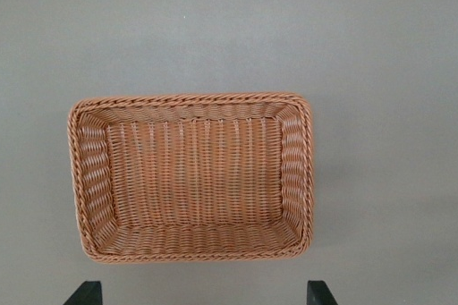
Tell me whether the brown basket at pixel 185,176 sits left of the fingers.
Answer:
Yes.
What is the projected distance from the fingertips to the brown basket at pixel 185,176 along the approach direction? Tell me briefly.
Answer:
Around 39 cm forward.
